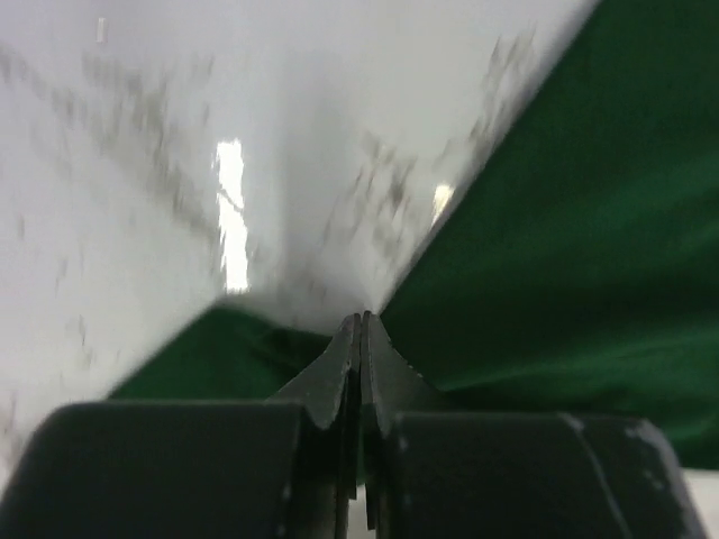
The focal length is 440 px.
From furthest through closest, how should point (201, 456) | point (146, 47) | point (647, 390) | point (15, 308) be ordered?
point (647, 390)
point (15, 308)
point (146, 47)
point (201, 456)

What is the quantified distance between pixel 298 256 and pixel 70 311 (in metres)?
0.076

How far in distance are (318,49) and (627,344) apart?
0.136m

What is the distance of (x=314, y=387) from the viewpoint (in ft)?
0.281

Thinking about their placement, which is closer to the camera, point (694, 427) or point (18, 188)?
point (18, 188)

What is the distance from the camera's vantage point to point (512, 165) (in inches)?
5.21

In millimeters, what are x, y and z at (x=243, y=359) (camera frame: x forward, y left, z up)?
(153, 43, -31)

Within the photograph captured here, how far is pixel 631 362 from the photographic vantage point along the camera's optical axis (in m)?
0.158

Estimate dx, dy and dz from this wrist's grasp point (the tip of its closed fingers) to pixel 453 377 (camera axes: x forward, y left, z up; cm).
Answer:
(0.2, -3.2, -1.8)

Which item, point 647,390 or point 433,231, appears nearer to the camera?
point 433,231

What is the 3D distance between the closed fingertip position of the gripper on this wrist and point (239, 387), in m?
0.050

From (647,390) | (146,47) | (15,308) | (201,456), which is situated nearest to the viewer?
(201,456)

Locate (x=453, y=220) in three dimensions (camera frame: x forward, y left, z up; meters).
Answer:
(0.137, -0.027, 0.016)

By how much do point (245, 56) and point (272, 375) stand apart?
102 mm

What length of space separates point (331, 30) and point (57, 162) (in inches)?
3.35

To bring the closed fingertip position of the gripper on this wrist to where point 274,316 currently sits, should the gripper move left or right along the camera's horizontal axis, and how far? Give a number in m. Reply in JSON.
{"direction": "left", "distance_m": 0.028}

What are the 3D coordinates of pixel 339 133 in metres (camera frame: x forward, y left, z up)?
(0.127, 0.008, 0.040)

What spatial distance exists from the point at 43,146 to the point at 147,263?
1.64 inches

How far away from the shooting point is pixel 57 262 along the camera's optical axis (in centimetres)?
13.3

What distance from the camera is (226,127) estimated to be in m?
0.124

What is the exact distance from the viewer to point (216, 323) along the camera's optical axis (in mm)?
146

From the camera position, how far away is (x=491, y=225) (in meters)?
0.138

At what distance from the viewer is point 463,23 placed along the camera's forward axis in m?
0.119

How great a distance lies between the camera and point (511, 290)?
0.145 m

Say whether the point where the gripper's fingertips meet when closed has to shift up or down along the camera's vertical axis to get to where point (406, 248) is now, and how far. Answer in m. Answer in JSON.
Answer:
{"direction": "up", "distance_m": 0.026}

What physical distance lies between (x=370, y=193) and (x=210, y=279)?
5.7cm
